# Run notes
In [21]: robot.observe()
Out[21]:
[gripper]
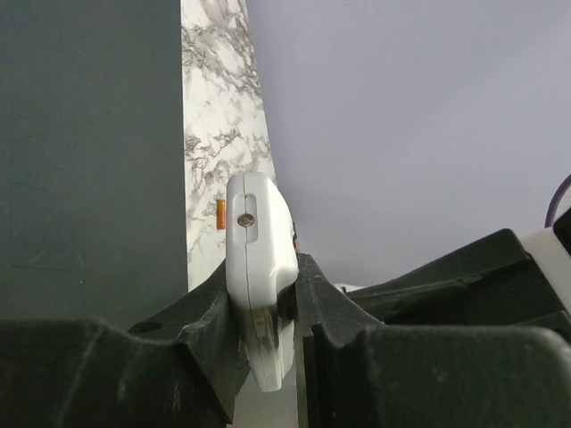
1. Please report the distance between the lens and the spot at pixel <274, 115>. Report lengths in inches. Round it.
about 30 inches
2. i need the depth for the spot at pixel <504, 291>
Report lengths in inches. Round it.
about 8 inches
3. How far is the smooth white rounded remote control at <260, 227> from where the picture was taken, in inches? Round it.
about 4 inches
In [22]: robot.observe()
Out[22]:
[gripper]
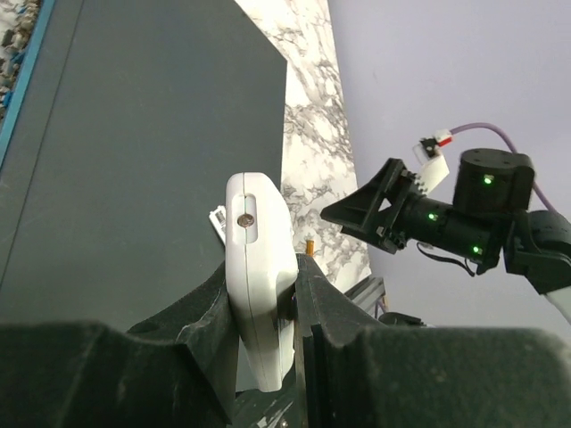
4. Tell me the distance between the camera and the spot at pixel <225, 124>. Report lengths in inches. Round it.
about 15 inches
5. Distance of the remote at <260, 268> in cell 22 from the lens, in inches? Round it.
about 4 inches
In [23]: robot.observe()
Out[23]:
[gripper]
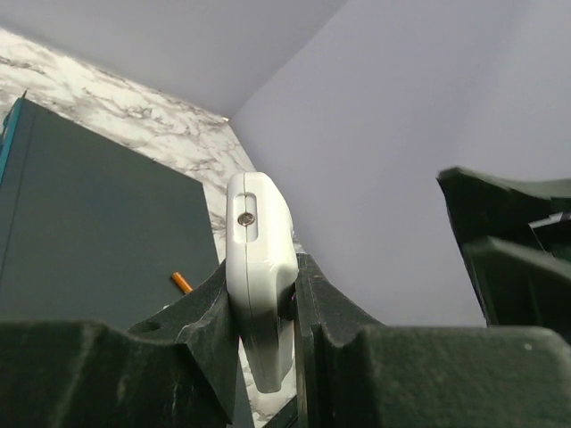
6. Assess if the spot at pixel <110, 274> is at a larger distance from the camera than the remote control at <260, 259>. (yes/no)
yes
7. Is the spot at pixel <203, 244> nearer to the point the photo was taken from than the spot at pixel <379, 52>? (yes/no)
yes
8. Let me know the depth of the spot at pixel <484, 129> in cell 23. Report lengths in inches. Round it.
about 30 inches
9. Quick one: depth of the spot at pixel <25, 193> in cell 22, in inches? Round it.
about 8 inches
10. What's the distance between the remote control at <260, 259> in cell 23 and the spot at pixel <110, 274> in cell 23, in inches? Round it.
about 14 inches
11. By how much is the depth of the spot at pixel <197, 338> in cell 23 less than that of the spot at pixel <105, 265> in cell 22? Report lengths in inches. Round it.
7 inches
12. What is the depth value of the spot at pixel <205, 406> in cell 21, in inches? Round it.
about 3 inches
